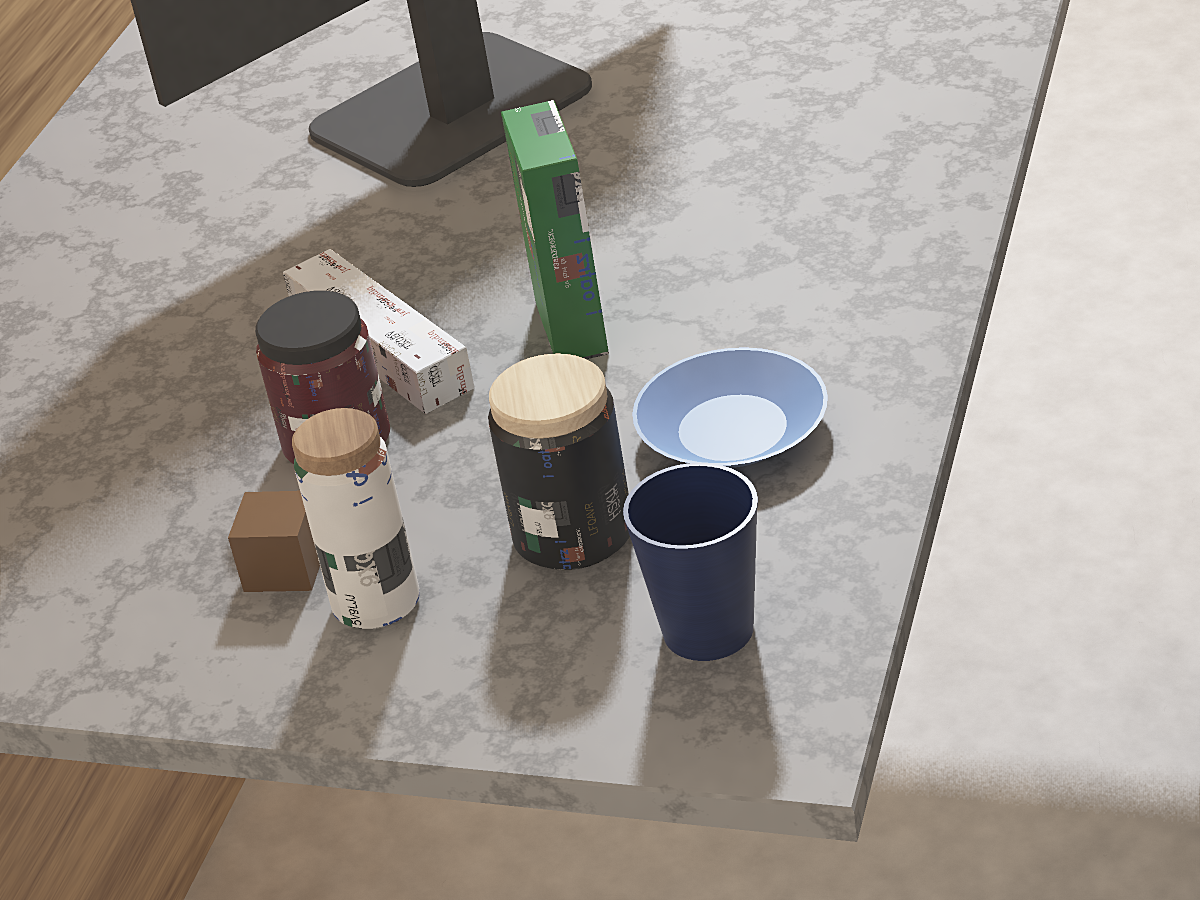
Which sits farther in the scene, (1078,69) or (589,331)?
(1078,69)

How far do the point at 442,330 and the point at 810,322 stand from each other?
281 mm

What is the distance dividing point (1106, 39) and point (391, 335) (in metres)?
2.275

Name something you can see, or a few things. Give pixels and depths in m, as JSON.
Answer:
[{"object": "plate", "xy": [730, 406], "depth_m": 1.847}, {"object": "box", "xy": [555, 230], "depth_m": 1.853}]

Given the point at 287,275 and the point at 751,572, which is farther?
the point at 287,275

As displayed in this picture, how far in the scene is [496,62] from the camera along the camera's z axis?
230.0 cm

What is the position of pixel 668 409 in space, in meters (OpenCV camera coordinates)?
(0.050, -0.030, 1.844)

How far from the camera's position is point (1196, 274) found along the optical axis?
3383mm

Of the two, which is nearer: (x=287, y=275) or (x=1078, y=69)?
(x=287, y=275)

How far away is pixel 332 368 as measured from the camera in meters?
1.798

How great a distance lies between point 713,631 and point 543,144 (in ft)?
1.390

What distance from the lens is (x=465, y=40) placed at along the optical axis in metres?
2.198

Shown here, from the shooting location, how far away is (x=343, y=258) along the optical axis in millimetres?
2013

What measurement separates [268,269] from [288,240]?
0.044 meters

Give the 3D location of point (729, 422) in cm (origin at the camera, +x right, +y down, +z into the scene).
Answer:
(9.4, -2.0, 183.2)

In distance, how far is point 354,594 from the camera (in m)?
1.683

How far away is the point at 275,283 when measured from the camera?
6.798 feet

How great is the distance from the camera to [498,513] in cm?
179.1
